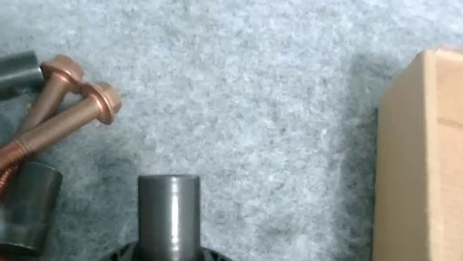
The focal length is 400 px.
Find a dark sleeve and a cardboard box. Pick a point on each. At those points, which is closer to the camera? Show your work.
Dark sleeve: pixel (168, 226), depth ≈ 11.4 cm
Cardboard box: pixel (415, 235), depth ≈ 14.8 cm
Depths: 11.4 < 14.8
Closer to the camera: dark sleeve
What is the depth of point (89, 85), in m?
0.169
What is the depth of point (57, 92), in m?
0.170
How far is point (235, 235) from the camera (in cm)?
16.8
